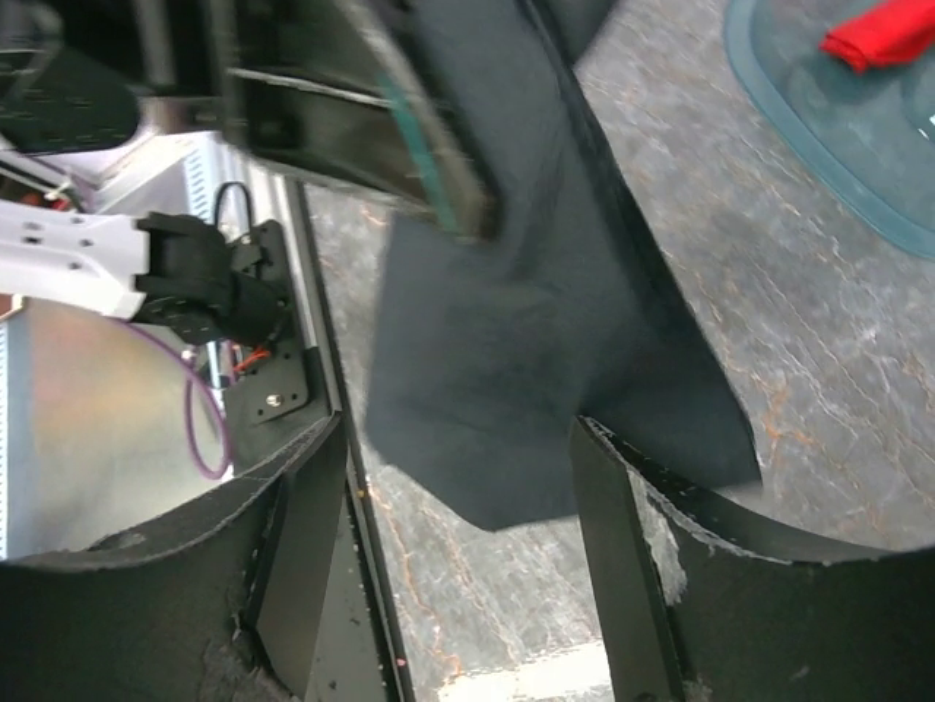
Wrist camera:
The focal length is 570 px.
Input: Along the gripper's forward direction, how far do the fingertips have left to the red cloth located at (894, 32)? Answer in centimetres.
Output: 29.8
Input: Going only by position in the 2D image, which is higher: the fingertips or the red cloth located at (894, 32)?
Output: the red cloth located at (894, 32)
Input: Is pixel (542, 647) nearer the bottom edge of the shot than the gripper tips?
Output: yes
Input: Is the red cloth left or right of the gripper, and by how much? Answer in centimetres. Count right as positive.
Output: +27.2
